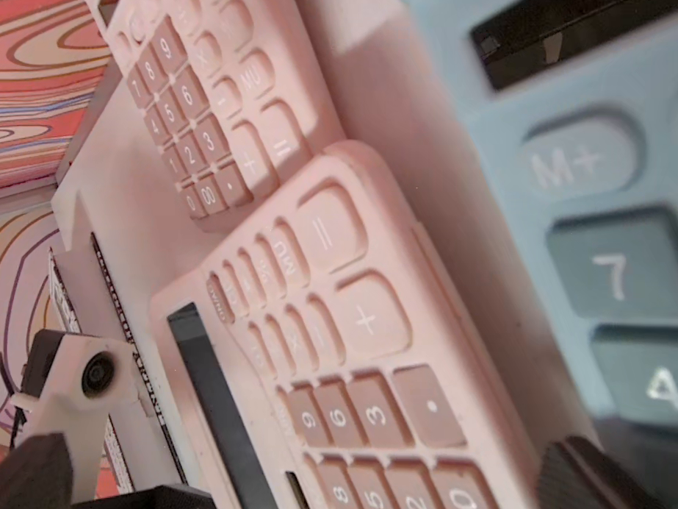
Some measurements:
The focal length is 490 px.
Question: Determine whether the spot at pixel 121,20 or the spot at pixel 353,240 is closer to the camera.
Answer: The spot at pixel 353,240, I think.

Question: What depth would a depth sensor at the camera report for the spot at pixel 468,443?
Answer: Somewhere near 11.7 centimeters.

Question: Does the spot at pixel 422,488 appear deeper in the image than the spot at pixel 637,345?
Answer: yes

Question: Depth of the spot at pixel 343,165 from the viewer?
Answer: That's 11.2 centimeters.

